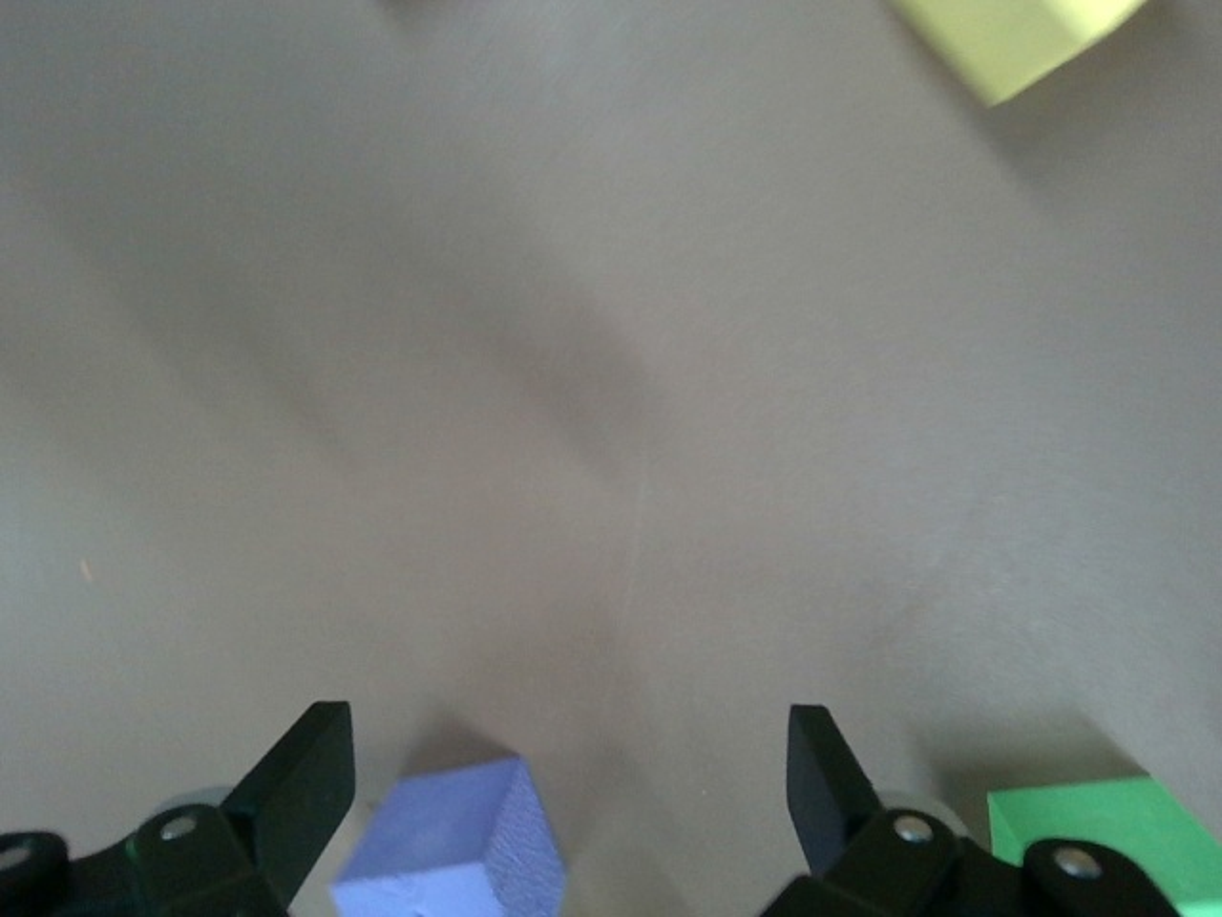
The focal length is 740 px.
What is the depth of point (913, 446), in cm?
26.3
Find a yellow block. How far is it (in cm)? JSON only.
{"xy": [1003, 42], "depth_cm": 20.4}
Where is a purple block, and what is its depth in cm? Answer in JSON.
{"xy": [461, 845], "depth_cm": 26.5}
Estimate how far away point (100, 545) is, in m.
0.308
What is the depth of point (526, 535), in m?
0.286
